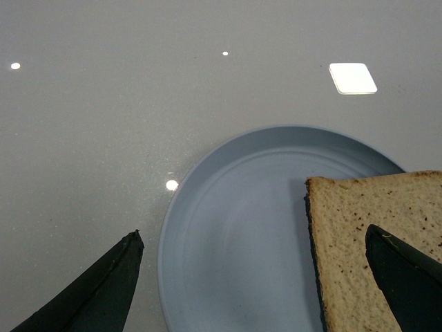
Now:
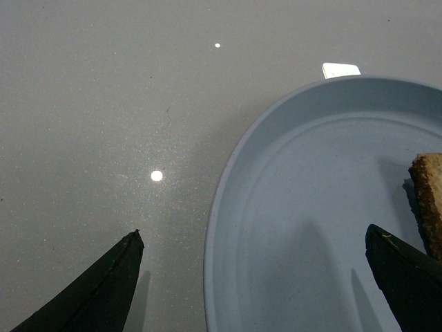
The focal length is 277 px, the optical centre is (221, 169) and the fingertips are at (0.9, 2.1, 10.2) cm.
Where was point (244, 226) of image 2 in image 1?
[189, 231]
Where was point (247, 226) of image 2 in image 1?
[192, 231]
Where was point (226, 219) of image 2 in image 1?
[175, 228]
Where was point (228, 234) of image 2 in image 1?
[177, 237]
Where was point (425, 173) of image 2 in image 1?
[307, 190]
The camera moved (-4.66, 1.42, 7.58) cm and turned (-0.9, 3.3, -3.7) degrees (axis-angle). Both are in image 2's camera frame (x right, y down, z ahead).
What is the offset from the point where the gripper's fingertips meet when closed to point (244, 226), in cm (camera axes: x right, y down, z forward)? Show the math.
Same point in image 1: (189, 231)
Lens distortion: small
Without the rotation = (189, 231) rotated by (0.9, -3.3, 3.7) degrees = (169, 224)
Disparity in x = 169 - 244 = -75 px
Pixels from centre = 169 - 221 = -52 px
Depth = (focal length * move right - pixels from centre * move ahead) / disparity = (277 * (-4.66) - (-52) * 7.58) / (-75) = (-1290.82 - (-394.16)) / (-75) = -896.66 / (-75) = 12.0 cm
Right of the camera = (x - centre x) * depth / focal length = (244 - 221) * 12.0 / 277 = 1.0 cm
Down from the camera = (y - centre y) * depth / focal length = (226 - 169) * 12.0 / 277 = 2.5 cm
Offset = (right, down, depth) - fingertips = (1.0, 2.5, 12.0) - (0.9, 2.1, 10.2) = (0.1, 0.4, 1.8) cm
Between the fingers? maybe
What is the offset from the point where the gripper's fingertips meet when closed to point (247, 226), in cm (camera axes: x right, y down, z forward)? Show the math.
Same point in image 1: (192, 231)
Lens distortion: small
Without the rotation = (192, 231) rotated by (0.9, -3.3, 3.7) degrees = (172, 224)
Disparity in x = 172 - 247 = -75 px
Pixels from centre = 172 - 221 = -49 px
Depth = (focal length * move right - pixels from centre * move ahead) / disparity = (277 * (-4.66) - (-49) * 7.58) / (-75) = (-1290.82 - (-371.42)) / (-75) = -919.4 / (-75) = 12.3 cm
Right of the camera = (x - centre x) * depth / focal length = (247 - 221) * 12.3 / 277 = 1.2 cm
Down from the camera = (y - centre y) * depth / focal length = (226 - 169) * 12.3 / 277 = 2.5 cm
Offset = (right, down, depth) - fingertips = (1.2, 2.5, 12.3) - (0.9, 2.1, 10.2) = (0.3, 0.4, 2.1) cm
Between the fingers? no
